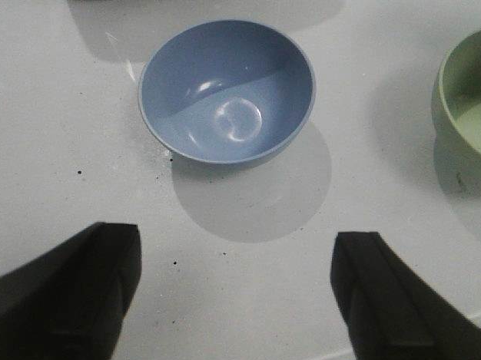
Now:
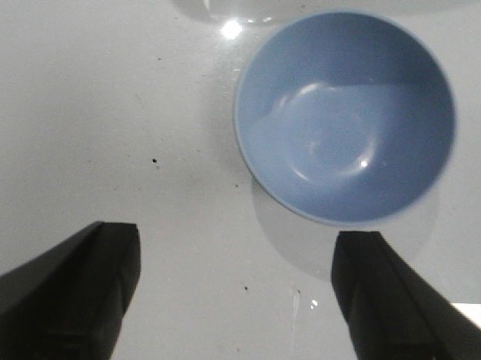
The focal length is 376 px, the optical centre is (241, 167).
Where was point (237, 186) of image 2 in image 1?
[157, 177]
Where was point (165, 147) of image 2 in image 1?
[88, 159]
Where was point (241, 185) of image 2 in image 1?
[161, 176]
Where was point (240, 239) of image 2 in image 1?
[166, 221]
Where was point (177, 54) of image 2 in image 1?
[93, 87]
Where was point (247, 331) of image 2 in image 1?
[184, 302]
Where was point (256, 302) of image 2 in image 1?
[188, 273]
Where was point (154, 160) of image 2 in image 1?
[79, 172]
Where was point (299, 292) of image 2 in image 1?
[227, 254]
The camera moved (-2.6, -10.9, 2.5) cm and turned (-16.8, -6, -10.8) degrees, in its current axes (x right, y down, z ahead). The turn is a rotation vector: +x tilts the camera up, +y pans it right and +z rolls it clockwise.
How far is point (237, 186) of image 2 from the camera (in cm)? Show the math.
Same point in image 1: (157, 177)
Lens distortion: small
Corrected for the turn = (157, 177) rotated by (16.8, 6, 10.8) degrees = (205, 53)
Disparity in y = 53 - 186 = -133 px
Pixels from centre = 53 - 167 = -114 px
Depth = (focal length * move down - pixels from centre * move ahead) / disparity = (376 * (-10.9) - (-114) * 2.5) / (-133) = (-4098.4 - (-285)) / (-133) = -3813.4 / (-133) = 28.7 cm
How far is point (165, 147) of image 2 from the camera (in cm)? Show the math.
Same point in image 1: (88, 159)
Lens distortion: small
Corrected for the turn = (88, 159) rotated by (16.8, 6, 10.8) degrees = (139, 21)
Disparity in y = 21 - 147 = -126 px
Pixels from centre = 21 - 167 = -146 px
Depth = (focal length * move down - pixels from centre * move ahead) / disparity = (376 * (-10.9) - (-146) * 2.5) / (-126) = (-4098.4 - (-365)) / (-126) = -3733.4 / (-126) = 29.6 cm
